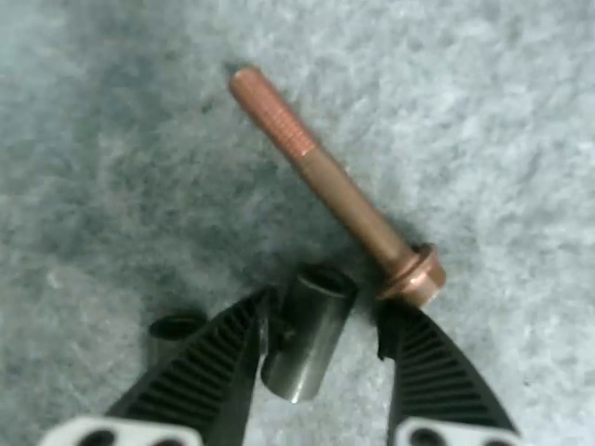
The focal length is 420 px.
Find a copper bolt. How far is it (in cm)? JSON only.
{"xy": [325, 181], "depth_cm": 12.0}
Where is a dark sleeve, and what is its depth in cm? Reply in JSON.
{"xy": [311, 330], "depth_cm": 11.4}
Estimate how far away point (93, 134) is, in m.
0.131
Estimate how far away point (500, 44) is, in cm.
11.4
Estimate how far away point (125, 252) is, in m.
0.139
